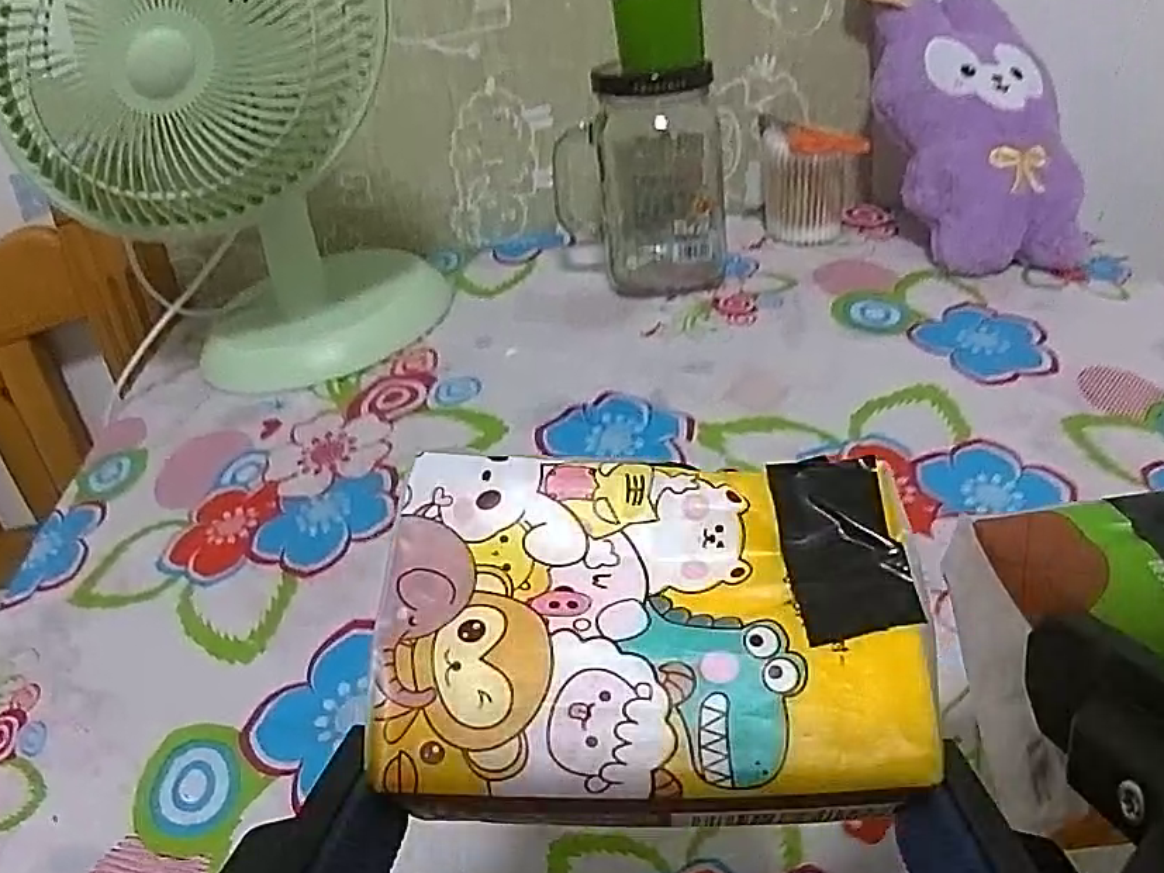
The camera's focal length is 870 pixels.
Suppose the ribbed pale-green fan moved straight down the image without any sideways drift. Would it end up in the right half of the frame?
A: yes
B: no
Answer:
B
Which way should the gripper drift, right or left, to steer clear of the ribbed pale-green fan?
A: left
B: right
Answer:
B
Cropping in from just one edge, from which edge, bottom or top, would the glossy yellow cartoon tissue pack survive longer than the ribbed pale-green fan?
A: bottom
B: top
Answer:
B
